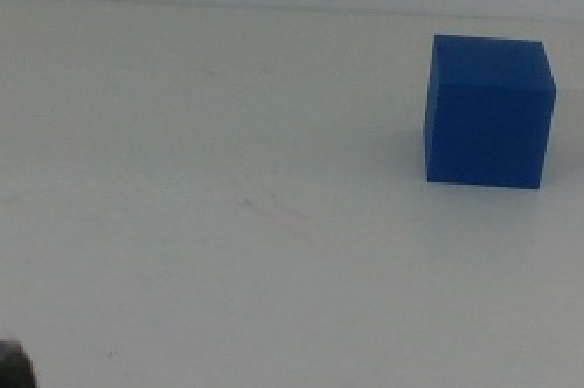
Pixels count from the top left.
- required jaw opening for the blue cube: 5.3 centimeters
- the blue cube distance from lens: 45.0 centimeters
